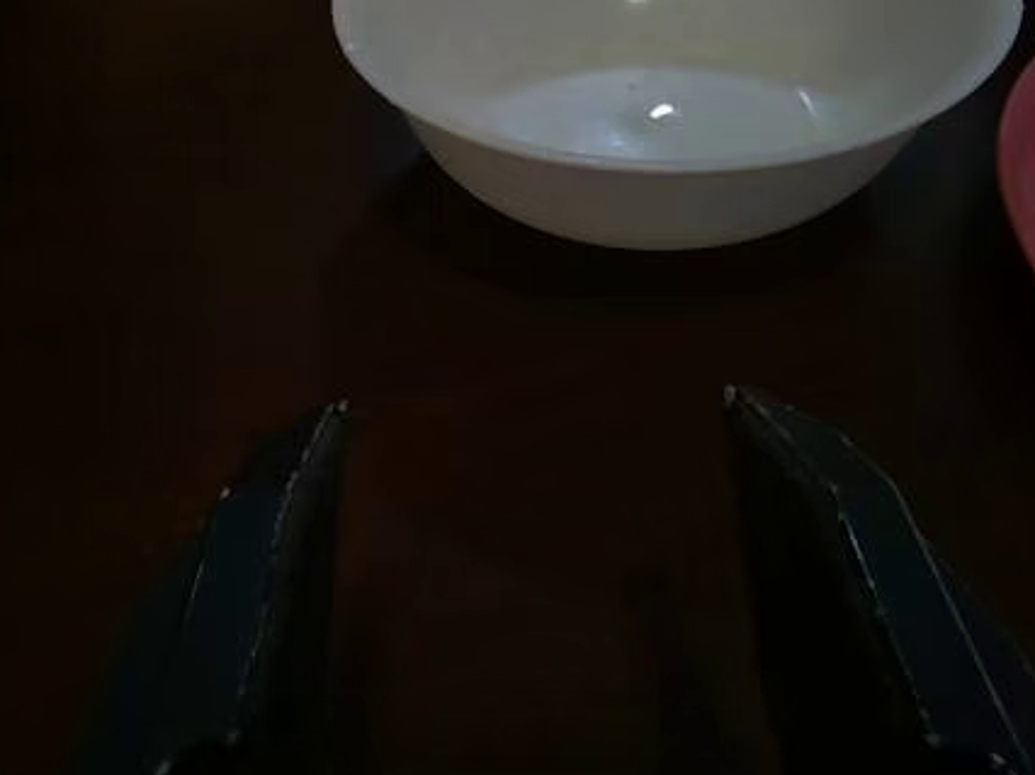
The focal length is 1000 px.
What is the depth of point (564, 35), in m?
0.278
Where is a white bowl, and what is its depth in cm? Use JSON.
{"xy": [681, 25], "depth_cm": 27.9}
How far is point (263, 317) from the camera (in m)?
0.236
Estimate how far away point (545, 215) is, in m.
0.212
